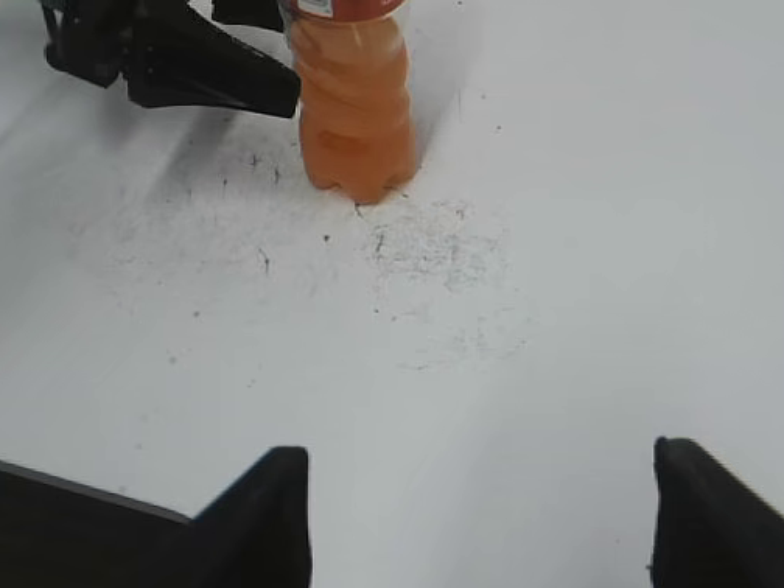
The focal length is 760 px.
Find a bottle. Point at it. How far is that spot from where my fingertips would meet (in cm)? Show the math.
Where the fingertips would meet: at (486, 504), depth ≈ 12.1 cm
Bottle: at (352, 111), depth ≈ 35.0 cm
Ahead = object depth − fingertip depth = 35.0 − 12.1 = 22.9 cm
Right of the fingertips ≈ -6.3 cm
Down from the fingertips ≈ -13.2 cm
Straight-line distance = √(ahead² + right² + down²) = √(22.9² + (-6.3)² + (-13.2)²) = 27.2 cm
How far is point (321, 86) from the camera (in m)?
0.339
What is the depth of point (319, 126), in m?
0.357
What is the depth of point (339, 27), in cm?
31.1
